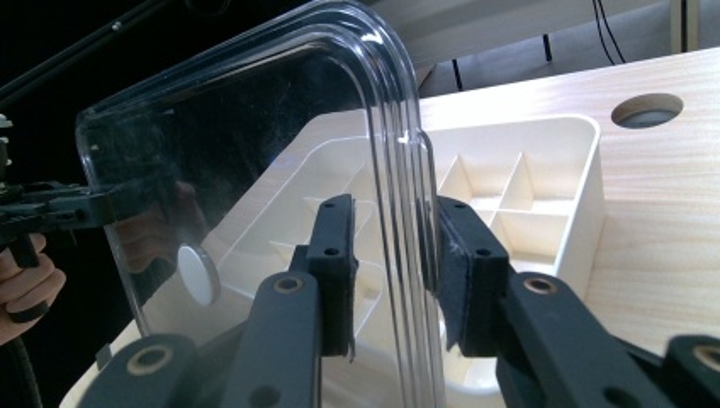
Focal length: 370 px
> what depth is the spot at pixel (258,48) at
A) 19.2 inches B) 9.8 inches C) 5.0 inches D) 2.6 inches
C)
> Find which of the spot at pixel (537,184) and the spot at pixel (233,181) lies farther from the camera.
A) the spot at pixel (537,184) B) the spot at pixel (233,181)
A)
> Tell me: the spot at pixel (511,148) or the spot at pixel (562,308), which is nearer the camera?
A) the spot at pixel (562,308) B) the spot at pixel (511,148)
A)
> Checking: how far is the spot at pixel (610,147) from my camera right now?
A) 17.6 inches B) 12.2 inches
B)
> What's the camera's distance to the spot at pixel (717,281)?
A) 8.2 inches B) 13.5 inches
A)
